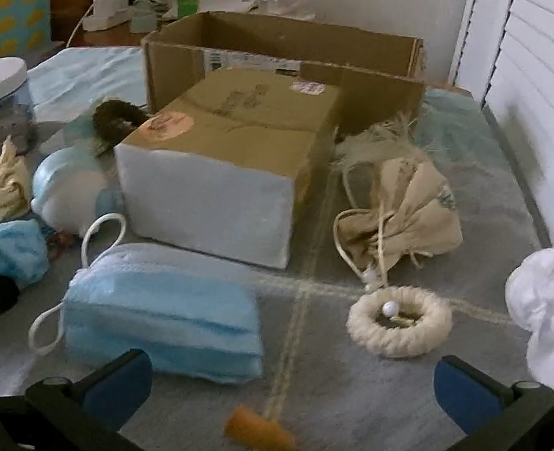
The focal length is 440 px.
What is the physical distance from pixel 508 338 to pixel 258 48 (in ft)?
1.188

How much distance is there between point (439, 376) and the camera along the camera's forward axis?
0.123 m

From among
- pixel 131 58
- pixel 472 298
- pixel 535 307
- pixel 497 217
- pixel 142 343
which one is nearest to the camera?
pixel 142 343

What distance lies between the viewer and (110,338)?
0.161 m

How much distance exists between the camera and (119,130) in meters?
0.312

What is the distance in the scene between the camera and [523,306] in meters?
0.190

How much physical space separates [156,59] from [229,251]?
19.2 centimetres

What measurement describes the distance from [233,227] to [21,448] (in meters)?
0.168

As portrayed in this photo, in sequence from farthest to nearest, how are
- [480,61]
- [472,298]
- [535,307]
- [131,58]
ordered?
[480,61] > [131,58] > [472,298] > [535,307]

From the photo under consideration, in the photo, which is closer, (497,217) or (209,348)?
(209,348)

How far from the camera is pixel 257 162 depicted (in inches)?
7.95

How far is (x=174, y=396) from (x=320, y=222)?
0.137m

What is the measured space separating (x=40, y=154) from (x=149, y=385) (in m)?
0.271

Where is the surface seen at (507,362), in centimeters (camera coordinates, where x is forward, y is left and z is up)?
(18.2, -11.0, -6.4)

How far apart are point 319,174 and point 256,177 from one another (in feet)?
0.252

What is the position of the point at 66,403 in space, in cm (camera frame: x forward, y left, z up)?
(7.6, 4.2, -3.5)

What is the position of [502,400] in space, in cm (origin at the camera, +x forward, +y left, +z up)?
(8.5, -5.1, -3.9)

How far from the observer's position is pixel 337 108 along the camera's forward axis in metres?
0.281

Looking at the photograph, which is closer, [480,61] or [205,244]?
[205,244]

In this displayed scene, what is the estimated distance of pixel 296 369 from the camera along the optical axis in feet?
0.597

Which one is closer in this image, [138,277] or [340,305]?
[138,277]

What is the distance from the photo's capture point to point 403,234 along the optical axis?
0.701 feet

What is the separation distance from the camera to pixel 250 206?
0.687 ft
